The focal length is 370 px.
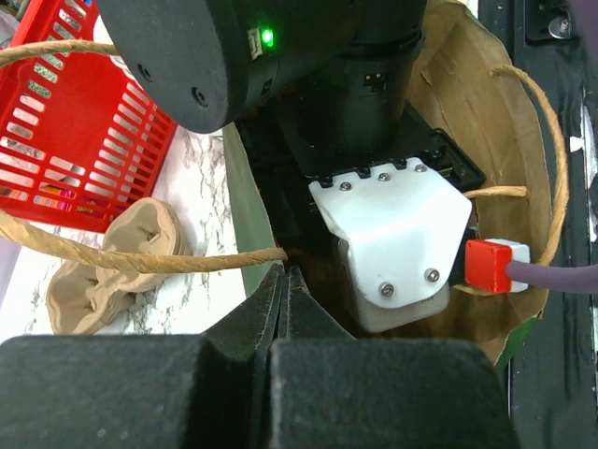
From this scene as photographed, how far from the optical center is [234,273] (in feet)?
1.496

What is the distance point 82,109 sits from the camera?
409mm

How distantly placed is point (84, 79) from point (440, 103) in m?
0.384

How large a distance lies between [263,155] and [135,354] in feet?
0.617

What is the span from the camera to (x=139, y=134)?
19.36 inches

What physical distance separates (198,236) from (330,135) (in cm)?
34.8

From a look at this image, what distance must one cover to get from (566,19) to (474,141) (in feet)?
0.983

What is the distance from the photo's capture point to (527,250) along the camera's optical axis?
0.131m

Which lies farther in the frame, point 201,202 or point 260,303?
point 201,202

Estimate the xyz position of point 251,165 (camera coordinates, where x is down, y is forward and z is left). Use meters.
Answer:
(-0.037, 0.210, 0.028)

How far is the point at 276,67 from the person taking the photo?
0.325 feet

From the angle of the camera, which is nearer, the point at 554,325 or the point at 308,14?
the point at 308,14

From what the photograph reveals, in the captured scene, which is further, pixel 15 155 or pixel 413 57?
pixel 15 155

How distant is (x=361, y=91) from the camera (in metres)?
0.161

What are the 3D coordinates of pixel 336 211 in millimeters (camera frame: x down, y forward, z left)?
(-7, 159, -15)

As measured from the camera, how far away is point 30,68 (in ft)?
1.137

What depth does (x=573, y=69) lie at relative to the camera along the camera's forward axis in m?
0.368

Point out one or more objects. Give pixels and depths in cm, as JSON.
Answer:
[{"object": "paper bag", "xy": [472, 122], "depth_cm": 20.8}]
